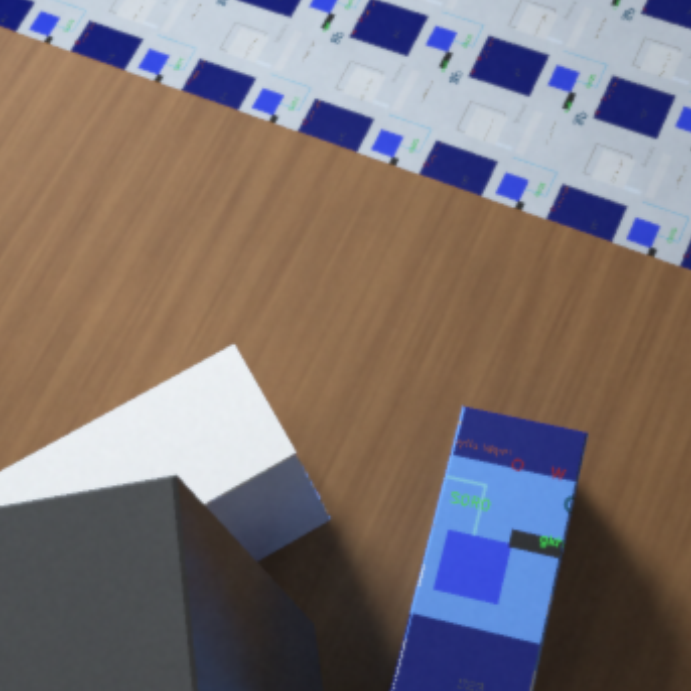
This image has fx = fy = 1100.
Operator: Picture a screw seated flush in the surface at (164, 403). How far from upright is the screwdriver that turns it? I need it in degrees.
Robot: 0
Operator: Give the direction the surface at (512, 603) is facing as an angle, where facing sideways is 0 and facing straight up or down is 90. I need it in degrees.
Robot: 90
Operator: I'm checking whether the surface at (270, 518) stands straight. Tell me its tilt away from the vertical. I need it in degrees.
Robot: 0
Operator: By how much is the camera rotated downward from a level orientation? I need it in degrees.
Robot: 65
